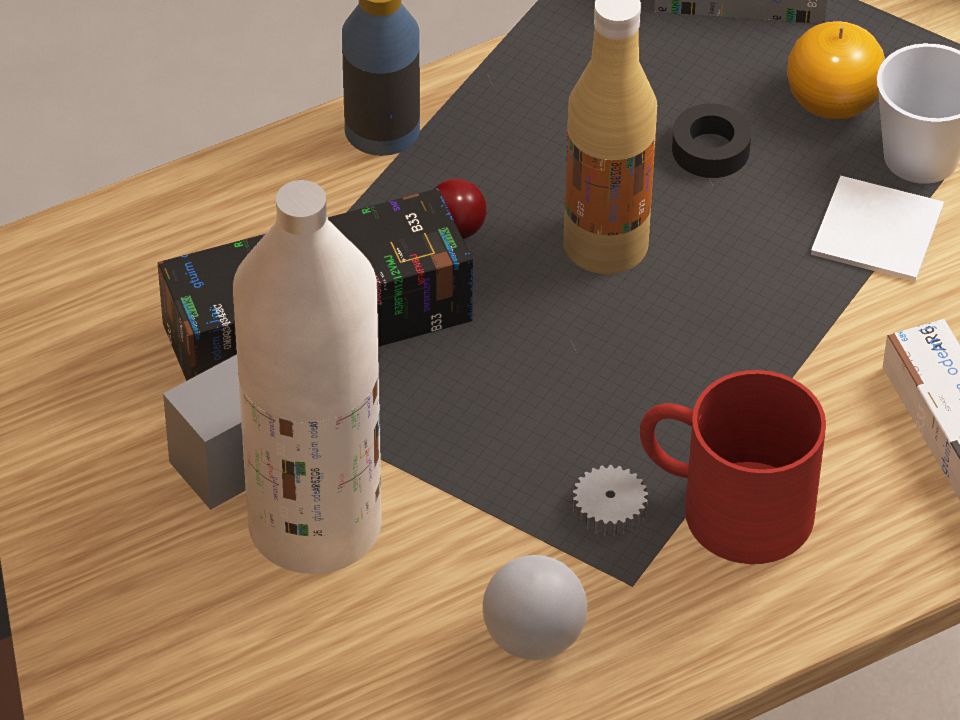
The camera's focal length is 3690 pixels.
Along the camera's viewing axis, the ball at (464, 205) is 8.4ft out.
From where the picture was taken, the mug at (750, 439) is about 8.0ft away.
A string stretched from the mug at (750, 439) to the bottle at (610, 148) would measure 0.7ft.
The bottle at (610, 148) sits 8.1ft from the camera.
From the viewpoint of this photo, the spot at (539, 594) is 7.6ft away.
